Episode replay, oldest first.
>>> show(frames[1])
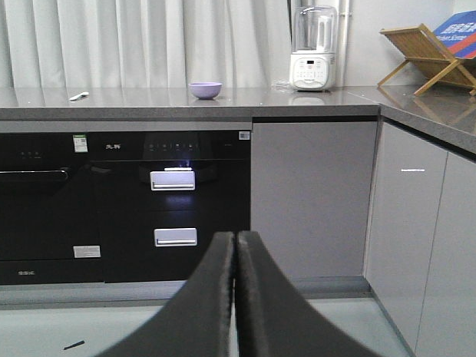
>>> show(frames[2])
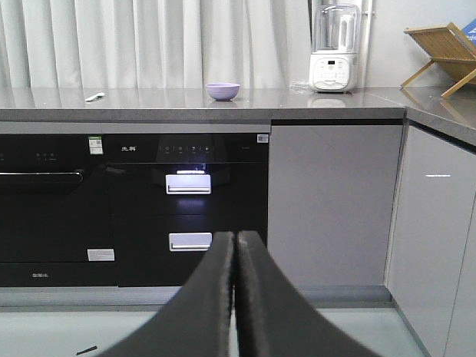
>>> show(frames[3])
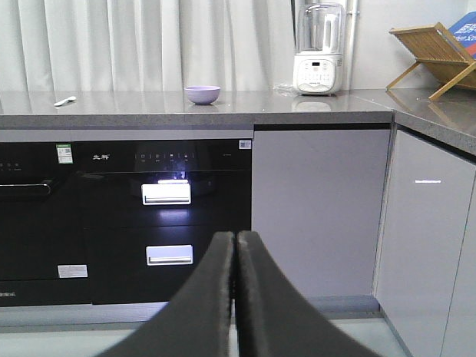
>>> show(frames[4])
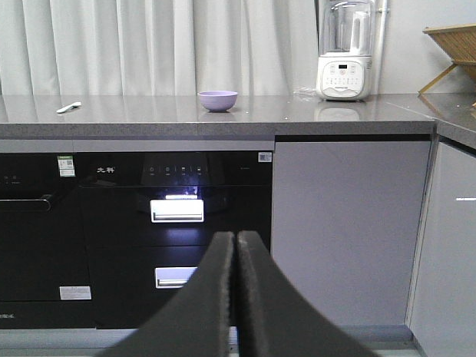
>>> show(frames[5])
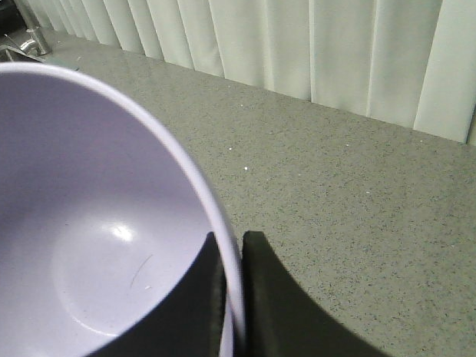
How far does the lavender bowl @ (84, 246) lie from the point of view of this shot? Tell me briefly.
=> The depth is 0.17m.
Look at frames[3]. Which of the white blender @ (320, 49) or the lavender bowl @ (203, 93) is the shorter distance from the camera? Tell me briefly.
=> the lavender bowl
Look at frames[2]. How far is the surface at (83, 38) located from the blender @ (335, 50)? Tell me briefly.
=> 1.17m or so.
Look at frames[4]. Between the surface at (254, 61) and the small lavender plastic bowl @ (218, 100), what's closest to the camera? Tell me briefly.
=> The small lavender plastic bowl @ (218, 100) is nearer the lens.
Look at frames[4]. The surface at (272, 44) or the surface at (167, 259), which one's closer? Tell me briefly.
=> The surface at (167, 259), I think.
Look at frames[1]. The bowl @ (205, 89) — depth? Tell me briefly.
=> The bowl @ (205, 89) sits about 1.45m away.
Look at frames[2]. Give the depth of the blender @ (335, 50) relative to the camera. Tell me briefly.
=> The depth is 1.62m.
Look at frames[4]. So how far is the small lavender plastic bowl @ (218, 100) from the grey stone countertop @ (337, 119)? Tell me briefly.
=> Straight line: 0.37m.
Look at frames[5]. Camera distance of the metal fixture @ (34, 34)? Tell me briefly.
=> Somewhere near 1.40m.
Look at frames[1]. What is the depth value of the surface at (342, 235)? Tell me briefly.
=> The camera is 1.55m from the surface at (342, 235).
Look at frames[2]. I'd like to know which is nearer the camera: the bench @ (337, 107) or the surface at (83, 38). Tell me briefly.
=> I'd say the bench @ (337, 107).
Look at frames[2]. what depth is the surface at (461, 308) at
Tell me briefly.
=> About 1.01m from the camera.
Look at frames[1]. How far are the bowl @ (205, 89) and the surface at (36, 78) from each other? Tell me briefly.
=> Estimated: 1.00m.
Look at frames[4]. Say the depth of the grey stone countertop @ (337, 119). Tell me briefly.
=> Roughly 1.11m.
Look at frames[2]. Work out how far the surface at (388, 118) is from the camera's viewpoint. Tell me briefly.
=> 1.31m.
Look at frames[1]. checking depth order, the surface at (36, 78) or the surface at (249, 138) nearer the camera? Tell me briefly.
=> The surface at (249, 138).
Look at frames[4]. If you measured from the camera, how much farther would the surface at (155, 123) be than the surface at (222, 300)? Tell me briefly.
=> It's 1.00m farther away.
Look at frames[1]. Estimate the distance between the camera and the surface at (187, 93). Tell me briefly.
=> Estimated at 1.67m.
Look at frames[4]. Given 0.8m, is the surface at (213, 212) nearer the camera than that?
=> No.
